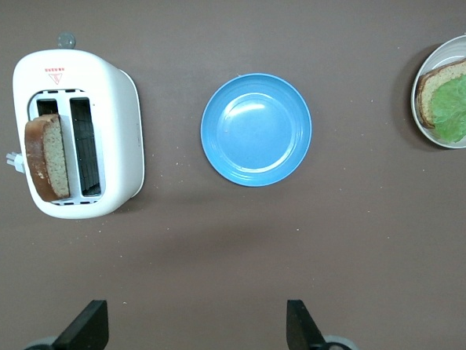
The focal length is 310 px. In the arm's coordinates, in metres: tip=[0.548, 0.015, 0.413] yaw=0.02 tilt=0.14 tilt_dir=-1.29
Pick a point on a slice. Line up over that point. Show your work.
Slice: pixel (46, 162)
Going straight down, the gripper lands at: (204, 175)
Offset right in the image ≈ -0.179 m
Offset up in the image ≈ 0.057 m
Image right, in the arm's axes = (cos(yaw), sin(yaw)) = (cos(0.02), sin(0.02)) = (1.000, 0.020)
Image up, in the arm's axes = (-sin(yaw), cos(yaw)) = (-0.020, 1.000)
Move = offset right × image right + offset up × image up = -0.179 × (1.000, 0.020) + 0.057 × (-0.020, 1.000) = (-0.180, 0.053) m
Goal = tip + move = (0.548, 0.015) + (-0.180, 0.053) = (0.368, 0.068) m
Distance to move = √((-0.180)² + 0.053²) = 0.188 m
Lined up already (within 0.02 m)? 0.188 ≥ 0.02, so no
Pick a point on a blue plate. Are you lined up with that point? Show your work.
Blue plate: pixel (256, 123)
Going straight down, the gripper lands at: (204, 175)
Offset right in the image ≈ 0.098 m
Offset up in the image ≈ 0.094 m
Image right, in the arm's axes = (cos(yaw), sin(yaw)) = (cos(0.02), sin(0.02)) = (1.000, 0.020)
Image up, in the arm's axes = (-sin(yaw), cos(yaw)) = (-0.020, 1.000)
Move = offset right × image right + offset up × image up = 0.098 × (1.000, 0.020) + 0.094 × (-0.020, 1.000) = (0.096, 0.096) m
Goal = tip + move = (0.548, 0.015) + (0.096, 0.096) = (0.644, 0.111) m
Distance to move = √(0.096² + 0.096²) = 0.136 m
Lined up (within 0.02 m)? 0.136 ≥ 0.02, so no
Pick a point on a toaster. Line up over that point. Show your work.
Toaster: pixel (72, 84)
Going straight down, the gripper lands at: (204, 175)
Offset right in the image ≈ -0.160 m
Offset up in the image ≈ 0.149 m
Image right, in the arm's axes = (cos(yaw), sin(yaw)) = (cos(0.02), sin(0.02)) = (1.000, 0.020)
Image up, in the arm's axes = (-sin(yaw), cos(yaw)) = (-0.020, 1.000)
Move = offset right × image right + offset up × image up = -0.160 × (1.000, 0.020) + 0.149 × (-0.020, 1.000) = (-0.163, 0.146) m
Goal = tip + move = (0.548, 0.015) + (-0.163, 0.146) = (0.385, 0.161) m
Distance to move = √((-0.163)² + 0.146²) = 0.219 m
Lined up already (within 0.02 m)? 0.219 ≥ 0.02, so no
